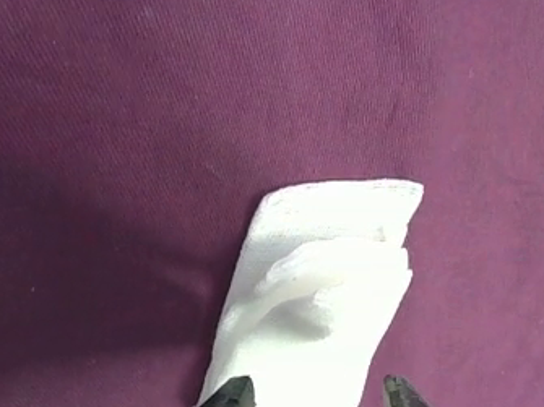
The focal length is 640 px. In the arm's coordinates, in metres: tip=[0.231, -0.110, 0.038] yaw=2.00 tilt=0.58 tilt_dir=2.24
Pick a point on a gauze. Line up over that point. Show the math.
Gauze: pixel (312, 315)
Going straight down, the gripper lands at: (276, 327)
Offset right in the image ≈ 0.010 m
Offset up in the image ≈ 0.001 m
Image right, in the arm's axes = (cos(yaw), sin(yaw)) = (cos(2.00), sin(2.00)) = (-0.416, 0.909)
Image up, in the arm's axes = (-sin(yaw), cos(yaw)) = (-0.909, -0.416)
Move = offset right × image right + offset up × image up = 0.010 × (-0.416, 0.909) + 0.001 × (-0.909, -0.416) = (-0.005, 0.009) m
Goal = tip + move = (0.231, -0.110) + (-0.005, 0.009) = (0.226, -0.101) m
Distance to move = √((-0.005)² + 0.009²) = 0.010 m
Lined up before moving (within 0.02 m)? 0.010 < 0.02, so yes
